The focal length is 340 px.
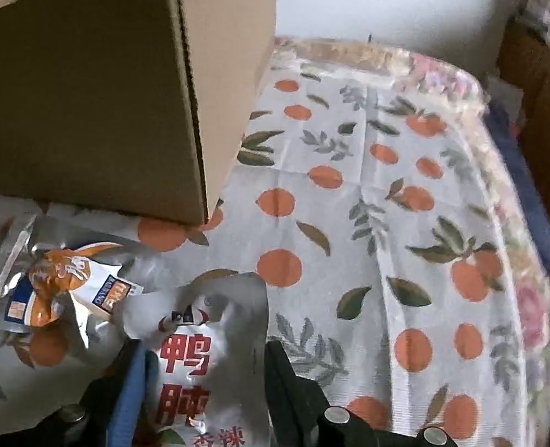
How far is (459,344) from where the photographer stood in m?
0.141

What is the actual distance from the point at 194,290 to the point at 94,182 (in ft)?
0.258

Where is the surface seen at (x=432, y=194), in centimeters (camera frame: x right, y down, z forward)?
(10.4, -2.1, 20.4)

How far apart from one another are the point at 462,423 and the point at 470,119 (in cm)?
90.1

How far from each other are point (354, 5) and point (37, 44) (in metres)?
1.854

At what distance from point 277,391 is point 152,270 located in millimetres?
88

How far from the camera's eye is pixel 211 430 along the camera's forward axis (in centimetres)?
10.1

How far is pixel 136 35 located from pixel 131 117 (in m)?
0.037

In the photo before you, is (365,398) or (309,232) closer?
(365,398)

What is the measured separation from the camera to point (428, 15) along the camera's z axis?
4.720 ft

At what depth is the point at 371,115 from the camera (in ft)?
0.844

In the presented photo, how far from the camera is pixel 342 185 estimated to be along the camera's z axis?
200mm

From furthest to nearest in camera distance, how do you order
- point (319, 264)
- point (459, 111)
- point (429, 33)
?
point (429, 33) > point (459, 111) > point (319, 264)

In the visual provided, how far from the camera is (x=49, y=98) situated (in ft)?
0.370

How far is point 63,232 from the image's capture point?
15.3cm

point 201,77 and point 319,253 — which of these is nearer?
point 201,77

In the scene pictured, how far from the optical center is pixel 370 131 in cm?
24.2

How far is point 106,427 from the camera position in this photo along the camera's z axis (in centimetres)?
5.9

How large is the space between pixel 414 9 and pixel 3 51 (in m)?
1.932

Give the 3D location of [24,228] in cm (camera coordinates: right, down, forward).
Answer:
(-12.9, -0.1, 14.2)

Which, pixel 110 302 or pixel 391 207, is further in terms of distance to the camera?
pixel 391 207

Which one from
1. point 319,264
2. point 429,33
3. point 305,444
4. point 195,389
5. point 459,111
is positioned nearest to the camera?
point 305,444

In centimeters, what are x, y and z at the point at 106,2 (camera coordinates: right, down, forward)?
(-4.8, -7.3, 8.2)
